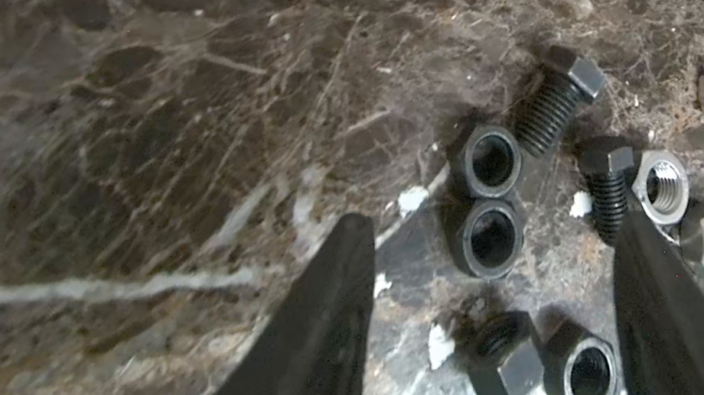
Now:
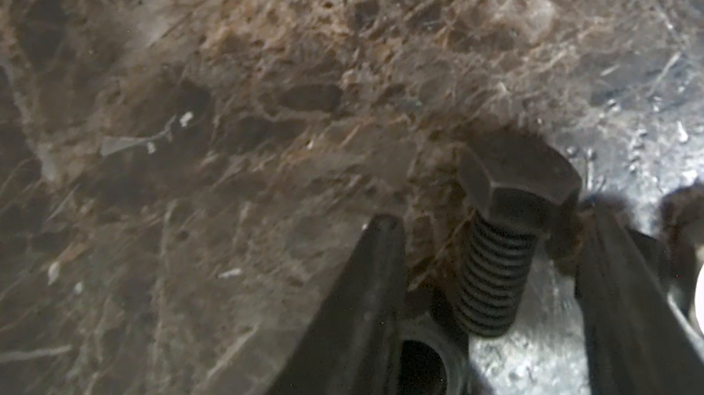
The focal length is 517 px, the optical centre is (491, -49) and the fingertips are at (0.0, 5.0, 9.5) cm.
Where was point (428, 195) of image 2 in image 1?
[507, 75]
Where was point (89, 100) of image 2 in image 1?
out of view
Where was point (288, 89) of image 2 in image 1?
out of view
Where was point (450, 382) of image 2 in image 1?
[514, 169]
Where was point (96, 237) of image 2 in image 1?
[310, 10]
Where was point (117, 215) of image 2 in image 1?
[328, 3]
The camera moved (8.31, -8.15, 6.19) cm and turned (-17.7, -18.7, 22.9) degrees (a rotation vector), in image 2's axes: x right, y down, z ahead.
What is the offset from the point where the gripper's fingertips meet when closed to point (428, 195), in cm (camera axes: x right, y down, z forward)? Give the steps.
Same point in image 1: (507, 75)
Lens distortion: small
With the camera's turn undone = (507, 75) rotated by (17.7, 18.7, -22.9) degrees = (697, -133)
Shift in y = -133 - 195 = -328 px
Pixels from centre = -133 - (-49) = -84 px
Depth = (focal length * move down - pixels from centre * move ahead) / shift = (517 * (-8.15) - (-84) * 6.19) / (-328) = (-4213.55 - (-519.96)) / (-328) = -3693.59 / (-328) = 11.3 cm
Right of the camera ≈ -1.4 cm
Down from the camera ≈ 5.0 cm
Offset = (right, down, depth) - fingertips = (-1.4, 5.0, 11.3) - (0.0, 5.0, 9.5) = (-1.4, 0.0, 1.8) cm
Would the fingertips close on that exact spot? no
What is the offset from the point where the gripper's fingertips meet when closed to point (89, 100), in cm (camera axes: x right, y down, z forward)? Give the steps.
Same point in image 1: out of view, so can't triangulate
Depth ≈ 11.3 cm
Right of the camera ≈ -8.8 cm
Down from the camera ≈ 3.1 cm
Offset = (right, down, depth) - fingertips = (-8.8, 3.1, 11.3) - (0.0, 5.0, 9.5) = (-8.8, -1.9, 1.8) cm
Would the fingertips close on that exact spot? no
